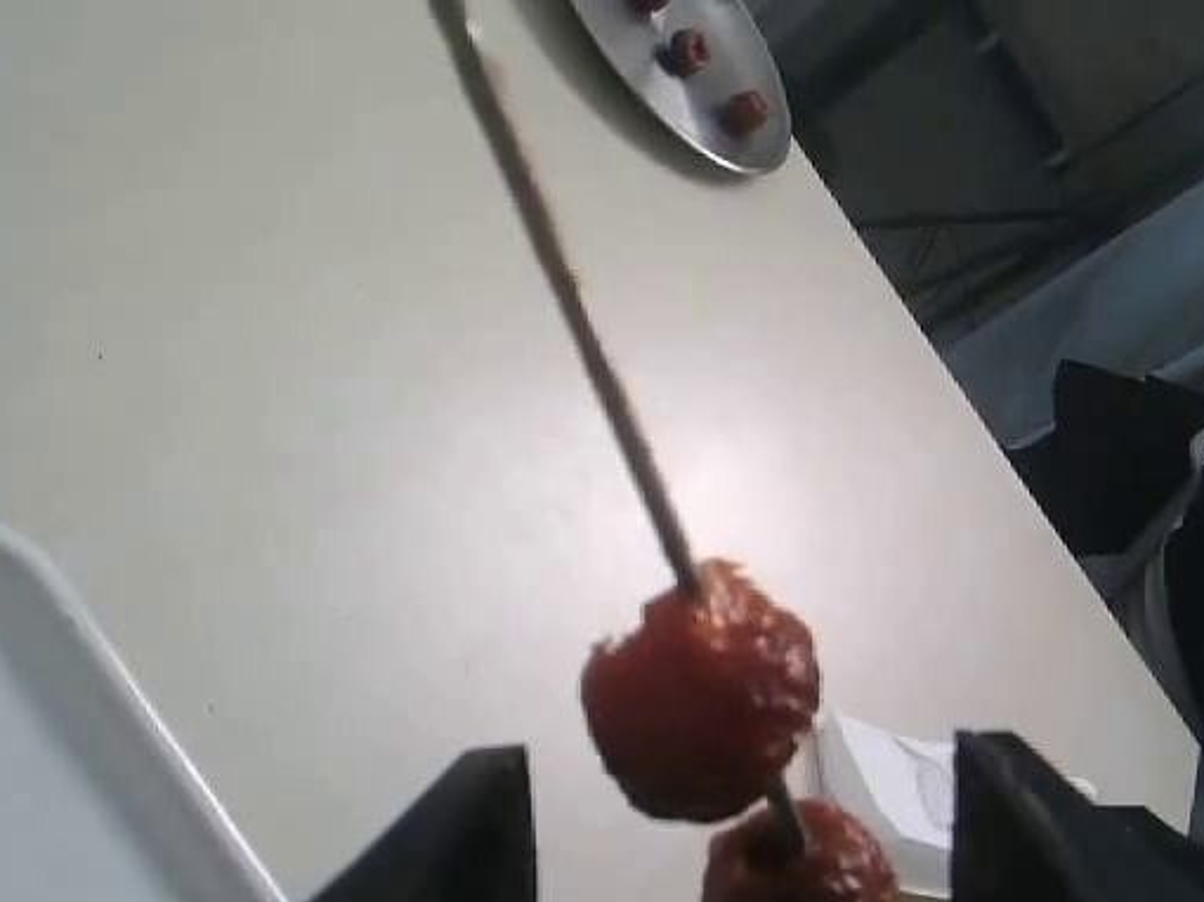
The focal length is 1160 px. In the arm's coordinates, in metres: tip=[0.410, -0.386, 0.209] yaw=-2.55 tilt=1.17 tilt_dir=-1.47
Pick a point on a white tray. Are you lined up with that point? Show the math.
White tray: pixel (119, 884)
Where the gripper would land if it went straight down: (741, 823)
Error right in the image ≈ 0.025 m, after correcting for the viewing angle (in raw pixels, the point is left of the landing spot)
Error up in the image ≈ 0.043 m, after correcting for the viewing angle (in raw pixels, the point is below the landing spot)
Image right, in the arm's axes = (cos(yaw), sin(yaw)) = (cos(-2.55), sin(-2.55)) = (-0.830, -0.558)
Image up, in the arm's axes = (-sin(yaw), cos(yaw)) = (0.558, -0.830)
Move = error right × image right + error up × image up = 0.025 × (-0.830, -0.558) + 0.043 × (0.558, -0.830) = (0.003, -0.050) m
New position = tip + move = (0.410, -0.386) + (0.003, -0.050) = (0.413, -0.436) m
Length of the move = √(0.003² + (-0.050)²) = 0.050 m
Lined up (within 0.02 m)? 0.050 ≥ 0.02, so no
